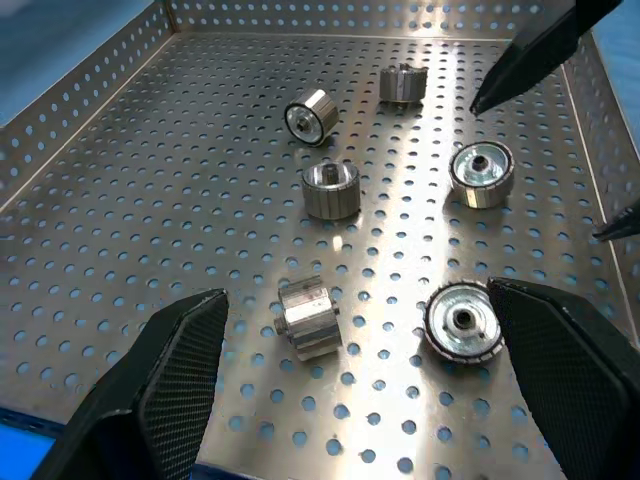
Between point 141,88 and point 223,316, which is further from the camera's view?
point 141,88

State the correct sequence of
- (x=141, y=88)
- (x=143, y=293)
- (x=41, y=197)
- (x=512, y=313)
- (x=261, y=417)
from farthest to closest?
1. (x=141, y=88)
2. (x=41, y=197)
3. (x=143, y=293)
4. (x=261, y=417)
5. (x=512, y=313)

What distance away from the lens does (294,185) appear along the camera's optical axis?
28.1cm

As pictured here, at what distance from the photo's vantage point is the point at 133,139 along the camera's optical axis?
33.3cm

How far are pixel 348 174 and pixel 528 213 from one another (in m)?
0.117

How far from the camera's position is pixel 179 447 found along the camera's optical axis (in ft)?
0.231

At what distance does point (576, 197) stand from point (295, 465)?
0.770 feet

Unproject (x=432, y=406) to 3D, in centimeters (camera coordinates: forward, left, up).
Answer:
(18.0, -5.1, -7.5)

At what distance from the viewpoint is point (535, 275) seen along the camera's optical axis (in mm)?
221

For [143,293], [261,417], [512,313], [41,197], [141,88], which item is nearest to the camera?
[512,313]

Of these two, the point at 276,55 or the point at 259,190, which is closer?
the point at 259,190

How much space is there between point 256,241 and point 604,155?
0.235 m

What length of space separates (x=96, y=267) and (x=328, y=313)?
0.159m

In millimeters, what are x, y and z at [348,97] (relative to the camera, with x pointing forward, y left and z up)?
(348, -25, 129)

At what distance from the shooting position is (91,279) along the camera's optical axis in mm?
240

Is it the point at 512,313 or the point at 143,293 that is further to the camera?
the point at 143,293

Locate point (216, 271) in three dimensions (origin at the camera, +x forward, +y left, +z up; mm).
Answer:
(237, 62, -17)

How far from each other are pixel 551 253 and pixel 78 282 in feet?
0.928

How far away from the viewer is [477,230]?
0.796 ft

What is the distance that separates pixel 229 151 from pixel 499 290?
0.260 metres

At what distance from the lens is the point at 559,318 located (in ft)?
0.244

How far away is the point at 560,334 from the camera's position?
2.87 inches

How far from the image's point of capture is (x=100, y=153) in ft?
1.080
